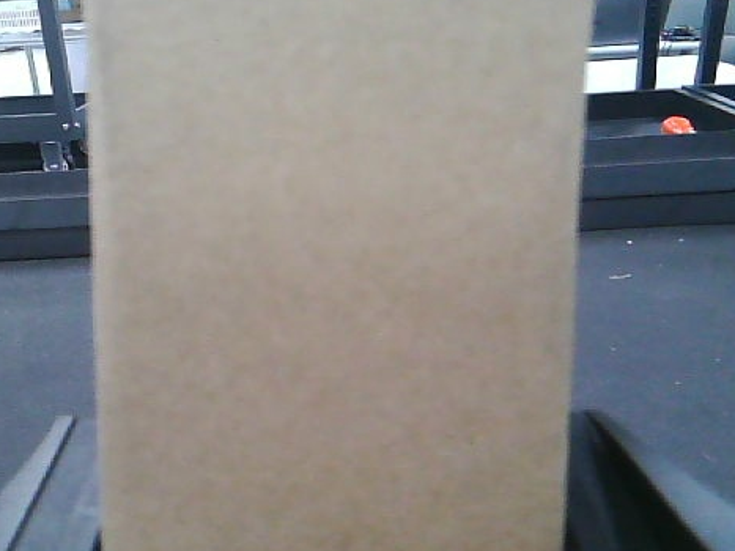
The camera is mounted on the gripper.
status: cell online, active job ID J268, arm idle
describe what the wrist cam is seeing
A plain tan cardboard box fills the middle of the view, with a dark surface and dark metal framing behind it and a small orange-red object off to the right.
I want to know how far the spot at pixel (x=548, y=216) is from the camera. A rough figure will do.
I'd estimate 8 cm.
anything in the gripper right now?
Seems to be a tan box between the fingers
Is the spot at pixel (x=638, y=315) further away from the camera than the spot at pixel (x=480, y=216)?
Yes.
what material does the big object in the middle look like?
Brown cardboard
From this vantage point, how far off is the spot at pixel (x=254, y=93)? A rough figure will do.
7 cm.
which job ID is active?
J268
